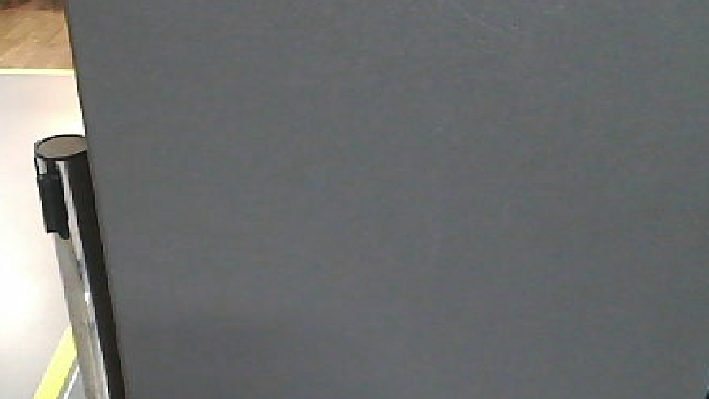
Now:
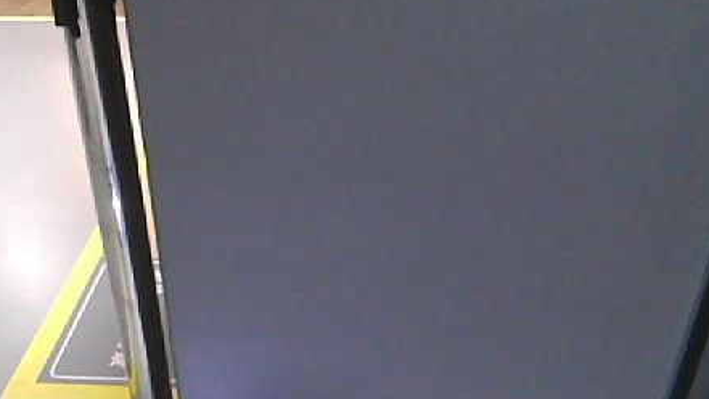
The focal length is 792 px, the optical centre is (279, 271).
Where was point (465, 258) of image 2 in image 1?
out of view
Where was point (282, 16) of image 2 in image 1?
[263, 376]
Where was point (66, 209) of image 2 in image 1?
[45, 292]
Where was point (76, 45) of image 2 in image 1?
[65, 243]
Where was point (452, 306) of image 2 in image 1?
out of view
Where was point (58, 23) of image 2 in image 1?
[48, 227]
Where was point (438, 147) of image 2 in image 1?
out of view
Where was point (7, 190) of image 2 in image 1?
out of view
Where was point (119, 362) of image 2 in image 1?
out of view
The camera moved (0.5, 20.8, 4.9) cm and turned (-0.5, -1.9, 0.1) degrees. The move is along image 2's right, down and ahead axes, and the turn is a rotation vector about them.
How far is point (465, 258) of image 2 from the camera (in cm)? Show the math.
In image 1: out of view, so can't triangulate
Estimated depth ≈ 53.7 cm
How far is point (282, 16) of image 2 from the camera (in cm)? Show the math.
In image 1: (263, 376)
Lens distortion: small
With the camera's turn undone = (263, 376) rotated by (0.5, 1.9, -0.1) degrees = (289, 369)
Parallax in y = 369 - 16 = 353 px
Pixels from centre = 369 - 271 = 98 px
Depth = (focal length × move down - pixels from centre × move ahead) / parallax = (792 × 20.8 - 98 × 4.9) / 353 = (16473.6 - 480.2) / 353 = 15993.4 / 353 = 45.3 cm
